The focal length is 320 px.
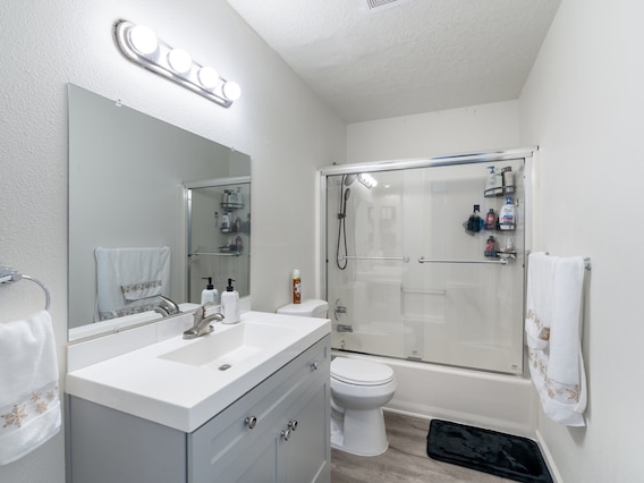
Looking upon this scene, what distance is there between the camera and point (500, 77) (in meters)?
2.42

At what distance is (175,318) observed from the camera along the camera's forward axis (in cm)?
132

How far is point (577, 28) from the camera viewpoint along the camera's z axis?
1456 mm

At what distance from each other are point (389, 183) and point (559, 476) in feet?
6.95

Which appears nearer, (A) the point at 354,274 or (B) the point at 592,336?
(B) the point at 592,336

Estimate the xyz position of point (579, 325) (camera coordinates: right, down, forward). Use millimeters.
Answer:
(1087, 357, 1379)

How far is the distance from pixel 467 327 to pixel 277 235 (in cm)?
172

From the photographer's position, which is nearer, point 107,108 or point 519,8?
point 107,108

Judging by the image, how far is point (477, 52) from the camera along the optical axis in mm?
2096

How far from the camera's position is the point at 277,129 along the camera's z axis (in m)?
2.09

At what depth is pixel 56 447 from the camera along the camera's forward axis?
2.95ft

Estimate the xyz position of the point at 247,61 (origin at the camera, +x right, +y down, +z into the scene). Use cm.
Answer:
(-42, -102, 179)

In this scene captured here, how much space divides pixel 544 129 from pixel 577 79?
1.89ft

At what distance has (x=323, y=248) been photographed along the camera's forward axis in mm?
2744

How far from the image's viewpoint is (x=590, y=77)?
132 cm

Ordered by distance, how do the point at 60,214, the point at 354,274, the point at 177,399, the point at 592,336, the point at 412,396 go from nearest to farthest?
the point at 177,399, the point at 60,214, the point at 592,336, the point at 412,396, the point at 354,274

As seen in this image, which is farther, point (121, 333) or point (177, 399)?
point (121, 333)

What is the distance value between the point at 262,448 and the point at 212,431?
0.30 metres

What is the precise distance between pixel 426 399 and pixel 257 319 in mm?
1562

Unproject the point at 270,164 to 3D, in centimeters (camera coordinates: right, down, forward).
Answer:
(-33, -49, 203)

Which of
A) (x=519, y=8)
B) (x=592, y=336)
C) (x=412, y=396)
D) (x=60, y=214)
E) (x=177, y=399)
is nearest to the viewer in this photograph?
(x=177, y=399)

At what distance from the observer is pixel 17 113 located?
0.82m

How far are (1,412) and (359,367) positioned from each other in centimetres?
176
